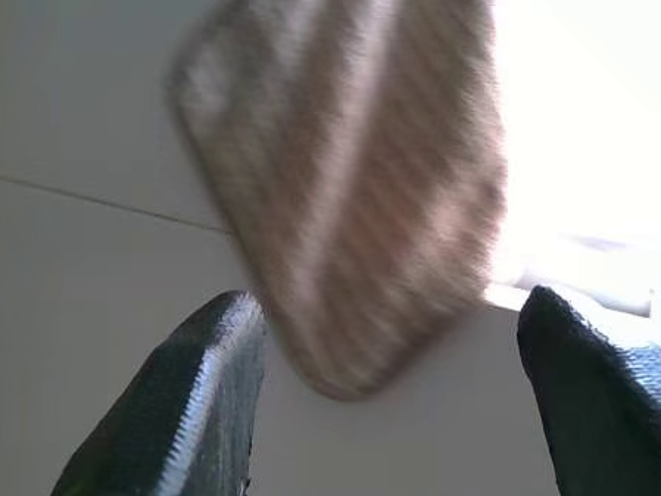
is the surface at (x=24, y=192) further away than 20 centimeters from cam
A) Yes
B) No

A) Yes

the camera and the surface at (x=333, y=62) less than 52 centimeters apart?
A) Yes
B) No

A) Yes

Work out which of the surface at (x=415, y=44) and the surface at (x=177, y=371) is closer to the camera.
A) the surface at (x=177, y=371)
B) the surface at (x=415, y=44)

A) the surface at (x=177, y=371)

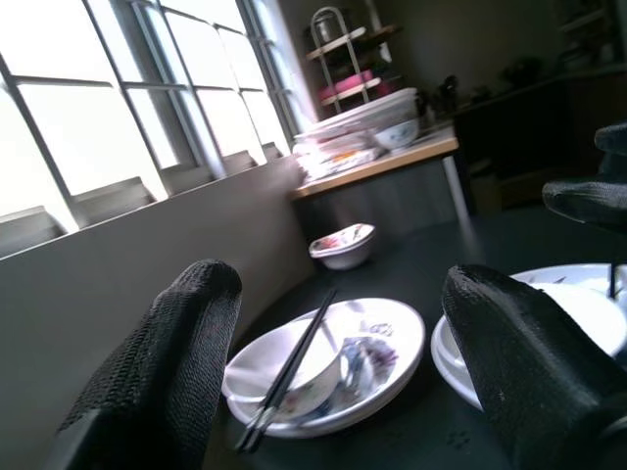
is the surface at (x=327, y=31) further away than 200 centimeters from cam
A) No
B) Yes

A) No

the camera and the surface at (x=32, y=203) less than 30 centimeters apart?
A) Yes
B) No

B) No

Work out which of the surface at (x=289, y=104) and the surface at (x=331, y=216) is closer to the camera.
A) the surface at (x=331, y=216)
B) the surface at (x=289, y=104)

A) the surface at (x=331, y=216)

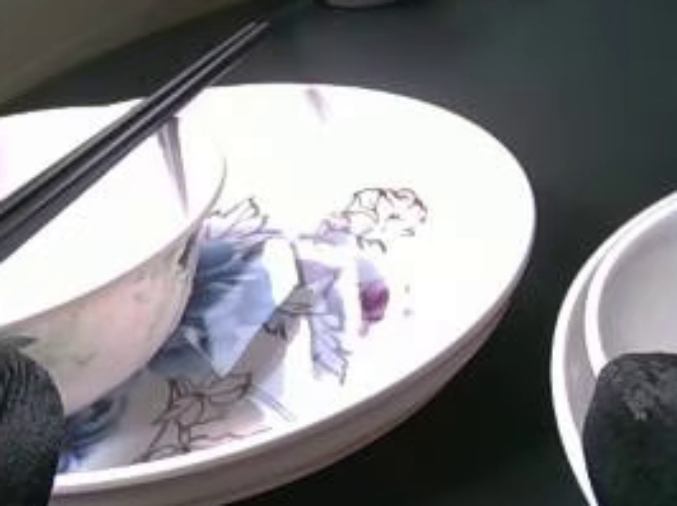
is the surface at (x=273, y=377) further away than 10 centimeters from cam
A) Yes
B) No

A) Yes

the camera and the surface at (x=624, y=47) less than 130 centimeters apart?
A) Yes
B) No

A) Yes

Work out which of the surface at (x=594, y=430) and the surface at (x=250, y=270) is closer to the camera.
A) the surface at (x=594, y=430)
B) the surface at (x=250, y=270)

A) the surface at (x=594, y=430)

